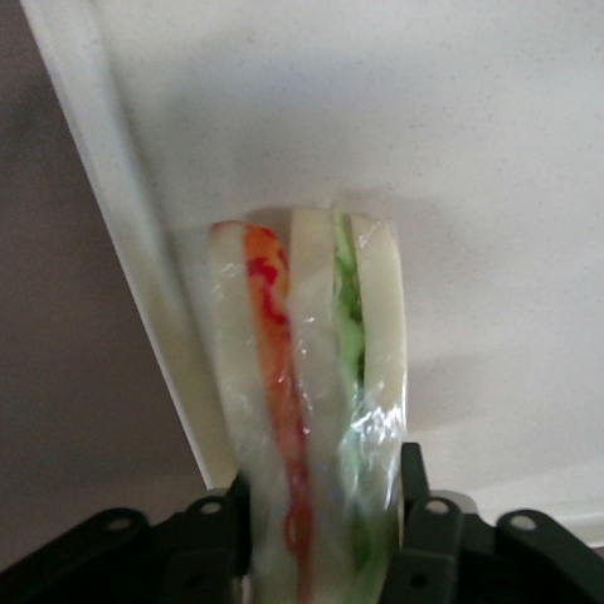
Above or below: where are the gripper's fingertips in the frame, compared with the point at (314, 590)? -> Above
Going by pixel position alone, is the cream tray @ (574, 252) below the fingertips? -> No
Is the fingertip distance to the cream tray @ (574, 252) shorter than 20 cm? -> Yes
